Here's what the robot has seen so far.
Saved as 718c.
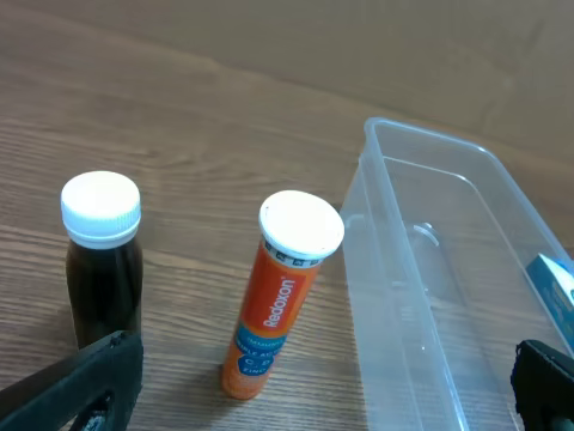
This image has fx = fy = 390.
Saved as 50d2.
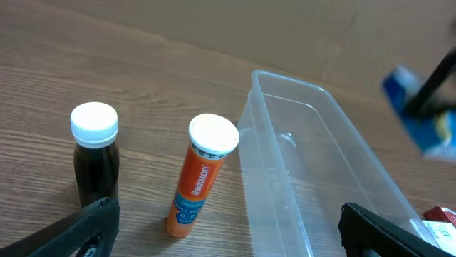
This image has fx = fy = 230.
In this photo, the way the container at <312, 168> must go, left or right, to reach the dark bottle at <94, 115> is left.
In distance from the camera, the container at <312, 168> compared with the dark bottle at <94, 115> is farther.
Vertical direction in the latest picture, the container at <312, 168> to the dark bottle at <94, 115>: up.
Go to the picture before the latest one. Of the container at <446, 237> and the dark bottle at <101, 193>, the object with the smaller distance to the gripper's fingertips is the dark bottle.
